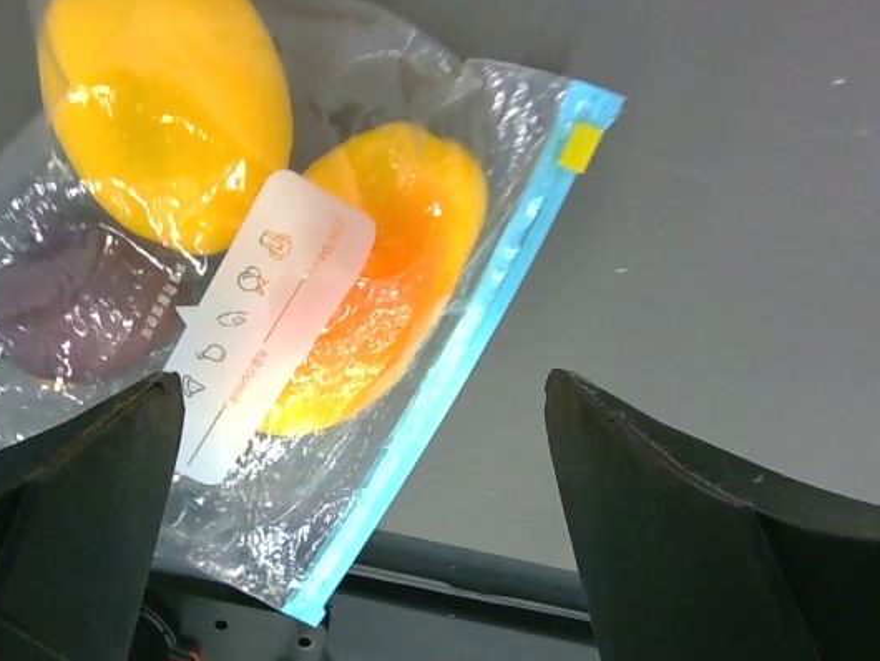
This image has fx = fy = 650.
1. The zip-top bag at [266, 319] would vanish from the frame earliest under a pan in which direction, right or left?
Right
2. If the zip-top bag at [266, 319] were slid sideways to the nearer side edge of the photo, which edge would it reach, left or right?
Left
